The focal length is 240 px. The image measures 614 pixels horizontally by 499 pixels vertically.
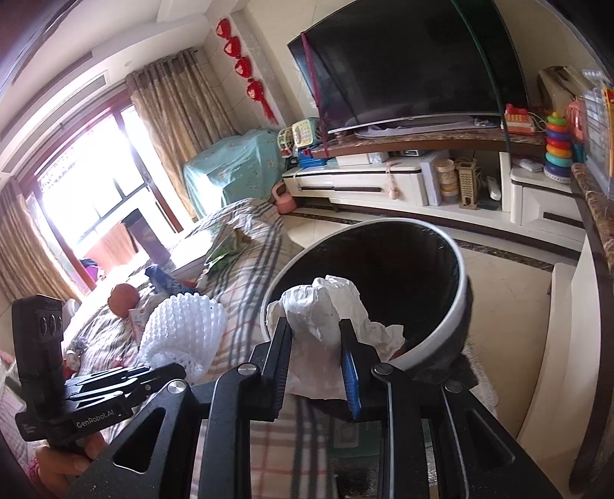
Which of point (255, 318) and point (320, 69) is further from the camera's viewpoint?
point (320, 69)

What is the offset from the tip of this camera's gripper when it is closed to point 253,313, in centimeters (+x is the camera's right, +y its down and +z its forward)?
(-6.8, 2.0, 13.4)

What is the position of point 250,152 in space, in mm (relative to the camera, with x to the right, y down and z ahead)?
(-492, -900, 1716)

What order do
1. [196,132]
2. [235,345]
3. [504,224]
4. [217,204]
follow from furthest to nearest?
[196,132] > [217,204] > [504,224] > [235,345]

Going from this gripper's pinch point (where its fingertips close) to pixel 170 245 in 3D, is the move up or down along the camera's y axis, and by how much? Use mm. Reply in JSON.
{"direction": "up", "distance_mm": 97}

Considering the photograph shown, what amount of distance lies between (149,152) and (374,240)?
2.712m

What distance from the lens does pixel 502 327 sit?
20.71 inches

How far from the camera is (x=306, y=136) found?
145.9 cm

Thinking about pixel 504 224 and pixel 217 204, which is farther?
pixel 217 204

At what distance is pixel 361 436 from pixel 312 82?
1.516 metres

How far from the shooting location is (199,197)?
2044 millimetres

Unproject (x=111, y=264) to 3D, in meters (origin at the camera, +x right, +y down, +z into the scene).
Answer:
(-3.246, 0.016, 2.810)

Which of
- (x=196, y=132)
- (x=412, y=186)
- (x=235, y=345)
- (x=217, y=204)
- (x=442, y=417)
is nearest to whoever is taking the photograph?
(x=442, y=417)

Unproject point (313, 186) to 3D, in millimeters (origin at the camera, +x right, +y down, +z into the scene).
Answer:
(11, -525, 1559)

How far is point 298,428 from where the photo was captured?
15.9cm

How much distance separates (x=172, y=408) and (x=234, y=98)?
2.907m

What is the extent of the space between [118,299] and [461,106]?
4.538 feet

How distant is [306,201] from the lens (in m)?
1.770

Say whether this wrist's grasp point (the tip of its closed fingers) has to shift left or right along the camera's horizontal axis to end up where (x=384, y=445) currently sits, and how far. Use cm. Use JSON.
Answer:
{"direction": "right", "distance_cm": 1.9}

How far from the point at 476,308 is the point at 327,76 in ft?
4.624

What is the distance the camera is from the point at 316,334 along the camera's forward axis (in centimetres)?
10.0

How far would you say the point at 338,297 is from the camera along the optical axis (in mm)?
113

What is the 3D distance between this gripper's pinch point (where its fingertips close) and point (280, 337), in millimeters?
34

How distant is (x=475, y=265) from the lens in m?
0.751

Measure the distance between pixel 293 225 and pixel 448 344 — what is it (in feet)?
5.191

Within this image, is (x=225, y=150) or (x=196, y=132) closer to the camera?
(x=225, y=150)

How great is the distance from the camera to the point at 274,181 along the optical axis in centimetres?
178.4
